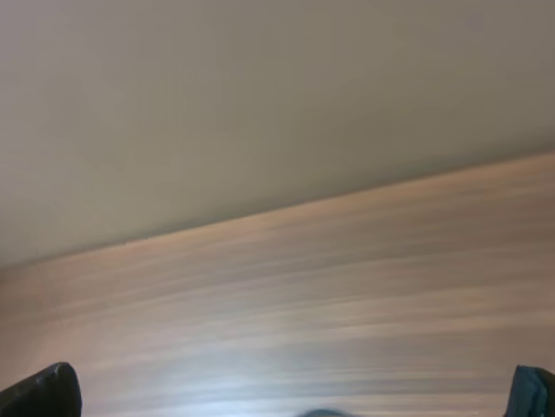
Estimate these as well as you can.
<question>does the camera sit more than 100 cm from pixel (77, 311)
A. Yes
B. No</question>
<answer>B</answer>
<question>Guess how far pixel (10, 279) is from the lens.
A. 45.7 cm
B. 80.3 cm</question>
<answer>B</answer>
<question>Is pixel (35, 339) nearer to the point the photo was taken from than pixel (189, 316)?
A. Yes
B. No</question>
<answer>B</answer>
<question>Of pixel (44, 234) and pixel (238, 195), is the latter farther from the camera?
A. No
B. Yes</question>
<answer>A</answer>
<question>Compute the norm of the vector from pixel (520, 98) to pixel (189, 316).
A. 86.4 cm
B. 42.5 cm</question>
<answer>B</answer>
